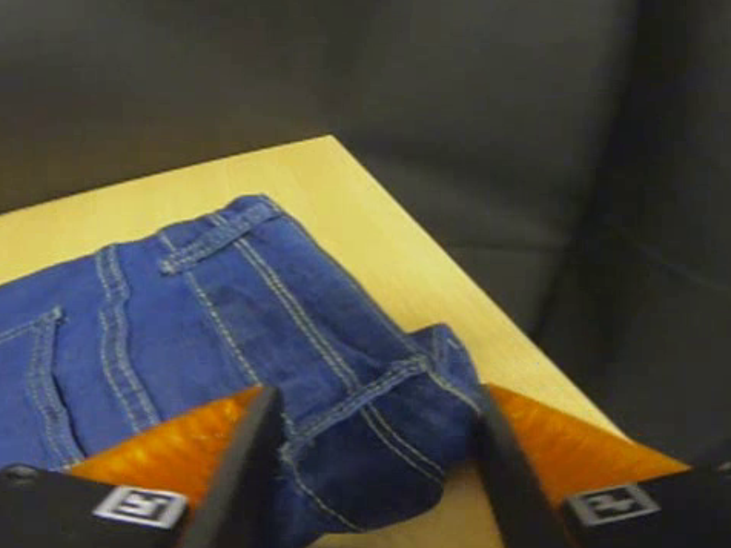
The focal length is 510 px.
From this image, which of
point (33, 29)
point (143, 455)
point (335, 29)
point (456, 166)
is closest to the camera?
point (143, 455)

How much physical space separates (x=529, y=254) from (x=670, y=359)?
206mm

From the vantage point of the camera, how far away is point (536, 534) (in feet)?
0.248

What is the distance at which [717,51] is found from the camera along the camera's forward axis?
266 millimetres

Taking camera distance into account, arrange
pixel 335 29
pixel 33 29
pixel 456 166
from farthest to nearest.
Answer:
pixel 456 166 → pixel 335 29 → pixel 33 29

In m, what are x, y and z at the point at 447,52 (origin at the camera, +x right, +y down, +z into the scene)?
(0.065, -0.196, 0.343)

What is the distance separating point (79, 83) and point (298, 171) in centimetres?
18.0

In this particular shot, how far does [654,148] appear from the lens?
0.360 metres

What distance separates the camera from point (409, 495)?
13.6 centimetres

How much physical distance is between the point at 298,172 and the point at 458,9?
189mm

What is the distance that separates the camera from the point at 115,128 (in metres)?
0.306

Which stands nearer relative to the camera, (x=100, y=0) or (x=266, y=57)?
(x=100, y=0)

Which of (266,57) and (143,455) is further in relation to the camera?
(266,57)

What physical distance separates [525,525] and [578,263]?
47.3 centimetres

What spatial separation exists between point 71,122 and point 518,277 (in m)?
0.482

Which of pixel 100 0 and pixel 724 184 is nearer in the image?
pixel 100 0

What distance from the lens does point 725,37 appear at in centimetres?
25.4

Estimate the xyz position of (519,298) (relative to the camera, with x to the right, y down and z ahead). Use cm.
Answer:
(18.6, 3.7, 57.2)

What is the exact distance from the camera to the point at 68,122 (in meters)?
0.284

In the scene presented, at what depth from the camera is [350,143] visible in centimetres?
40.0

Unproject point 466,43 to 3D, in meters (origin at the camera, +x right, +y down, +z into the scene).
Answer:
(0.080, -0.204, 0.338)

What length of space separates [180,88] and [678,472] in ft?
1.169

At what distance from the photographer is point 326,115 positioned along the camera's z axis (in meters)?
0.370
